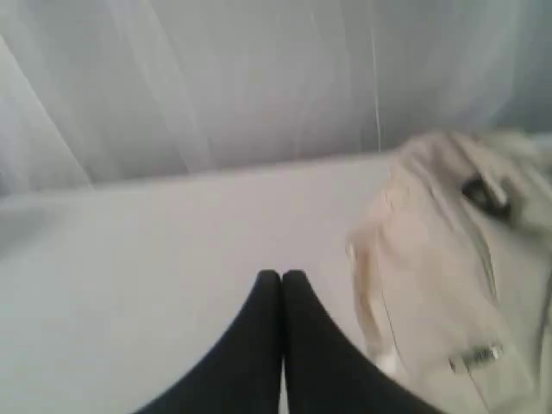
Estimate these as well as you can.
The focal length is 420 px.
### Please report how much more distance separates the camera from the spot at pixel (x=374, y=186) than from the spot at pixel (x=283, y=335). Report lengths in centimetres. No need to be exact. Answer in a sentence.
Taking the spot at pixel (x=283, y=335) as the reference, the spot at pixel (x=374, y=186) is farther away by 52 centimeters.

### How far is the spot at pixel (x=210, y=329) from where the picture was taken, in centimetres? No need to be exact. Answer in a sentence.
The spot at pixel (x=210, y=329) lies at roughly 46 centimeters from the camera.

### Which would the camera see as farther away: the spot at pixel (x=60, y=115) or the spot at pixel (x=51, y=324)? Answer in a sentence.
For the spot at pixel (x=60, y=115) versus the spot at pixel (x=51, y=324), the deeper object is the spot at pixel (x=60, y=115).

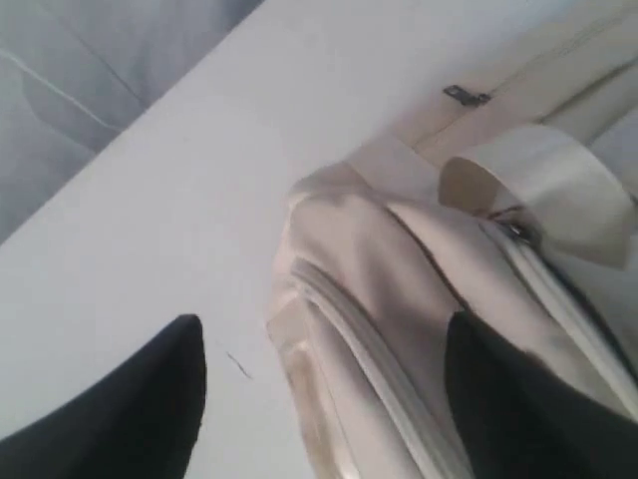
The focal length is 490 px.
### Please report how much more distance separates the camera from the spot at pixel (x=164, y=182) than from the spot at pixel (x=587, y=418). Report lengths in centimetres. No need to be exact. Answer in a sentence.
Taking the spot at pixel (x=587, y=418) as the reference, the spot at pixel (x=164, y=182) is farther away by 39 centimeters.

### How far is the spot at pixel (x=103, y=299) from where the picture was taken, in centimetres? No need to be exact. Answer in a sentence.
The spot at pixel (x=103, y=299) lies at roughly 44 centimeters from the camera.

### Which would the camera see as farther away: the spot at pixel (x=157, y=383) or the spot at pixel (x=29, y=283)? Answer in a sentence.
For the spot at pixel (x=157, y=383) versus the spot at pixel (x=29, y=283), the deeper object is the spot at pixel (x=29, y=283).

